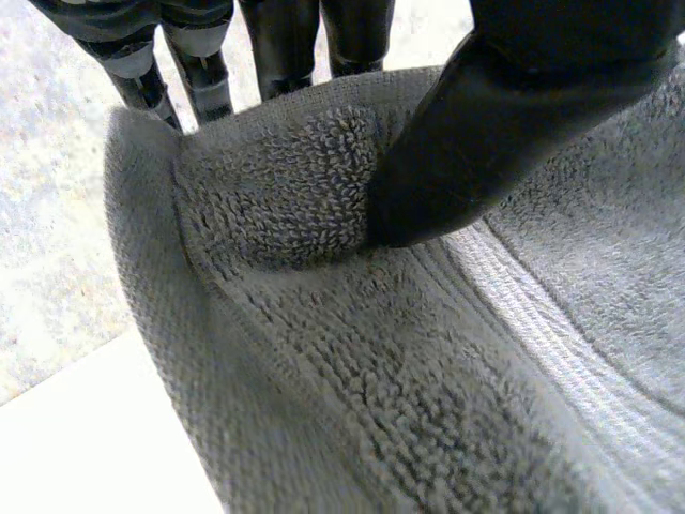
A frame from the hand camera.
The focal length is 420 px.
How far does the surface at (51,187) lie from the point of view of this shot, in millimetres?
463 mm
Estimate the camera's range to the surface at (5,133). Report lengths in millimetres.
438 mm
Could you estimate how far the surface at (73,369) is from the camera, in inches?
18.5 in
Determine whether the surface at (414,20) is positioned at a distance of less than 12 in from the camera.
no
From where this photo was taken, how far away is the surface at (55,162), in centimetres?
46.1 cm
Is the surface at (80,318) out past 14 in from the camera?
yes
